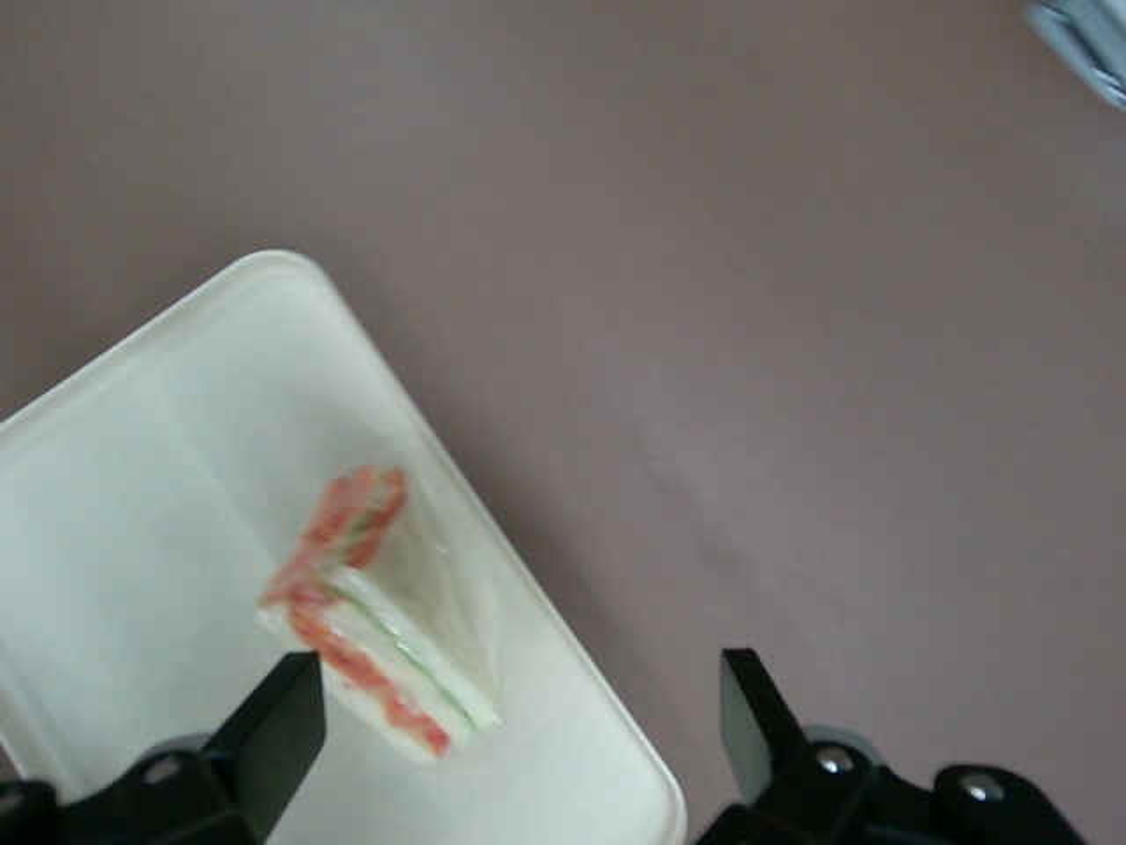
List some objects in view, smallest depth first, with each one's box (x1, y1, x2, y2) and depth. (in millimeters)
1. wrapped sandwich: [260, 467, 500, 760], 280 mm
2. white plastic tray: [0, 252, 684, 845], 358 mm

